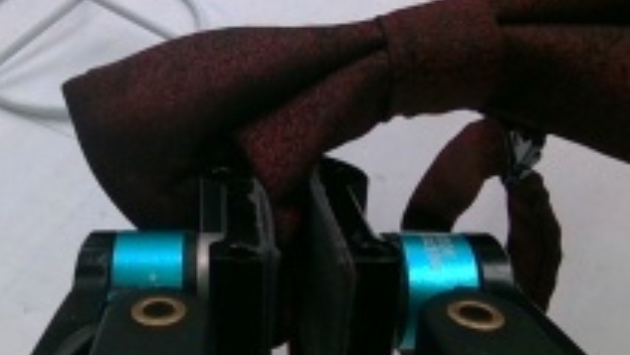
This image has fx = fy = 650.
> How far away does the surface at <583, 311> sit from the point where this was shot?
270 mm
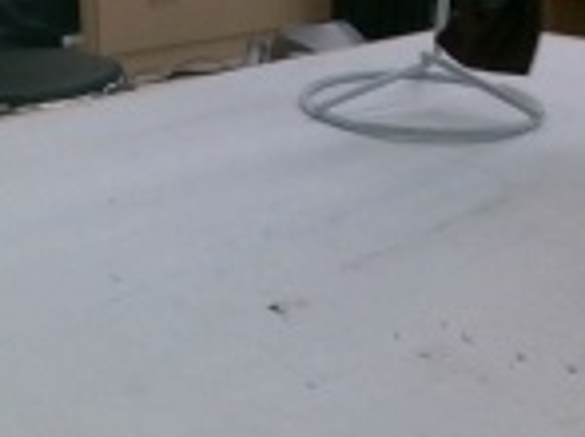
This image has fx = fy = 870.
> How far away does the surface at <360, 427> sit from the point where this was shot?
226 mm
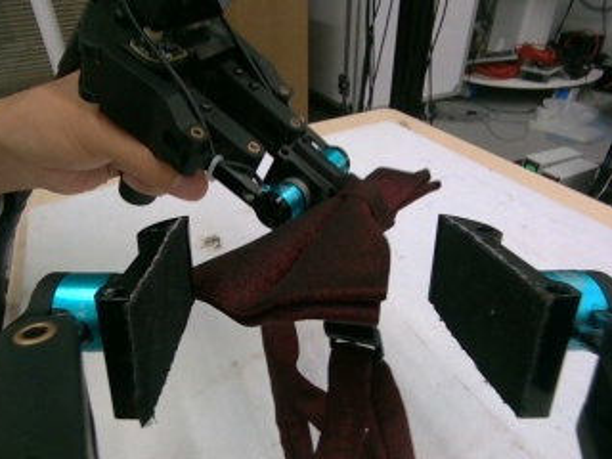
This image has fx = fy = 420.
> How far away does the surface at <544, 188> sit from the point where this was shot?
509 mm
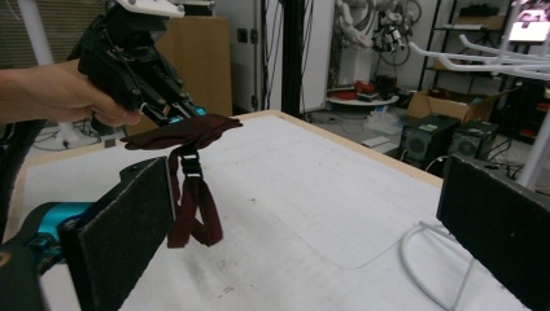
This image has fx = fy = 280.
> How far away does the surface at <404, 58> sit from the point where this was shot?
3398 mm
